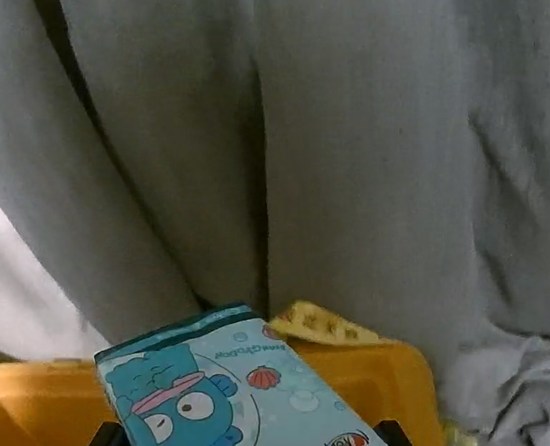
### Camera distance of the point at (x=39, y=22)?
0.182m

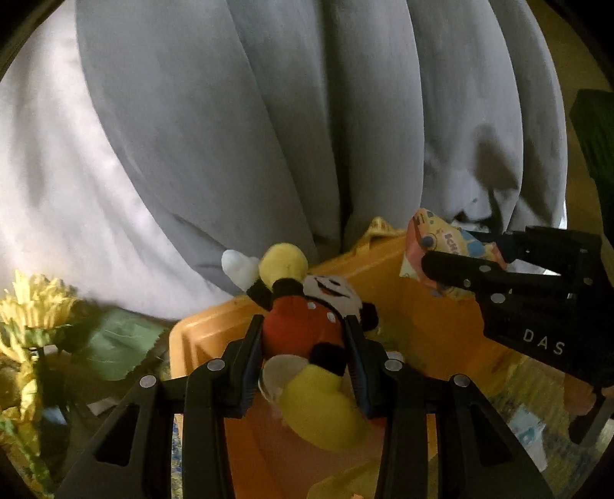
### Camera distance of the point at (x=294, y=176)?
0.202m

